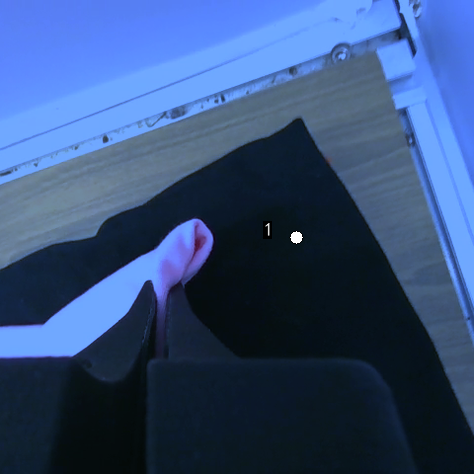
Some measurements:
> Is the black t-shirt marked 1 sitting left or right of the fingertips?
right
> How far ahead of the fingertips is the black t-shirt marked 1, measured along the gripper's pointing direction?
about 3.3 cm
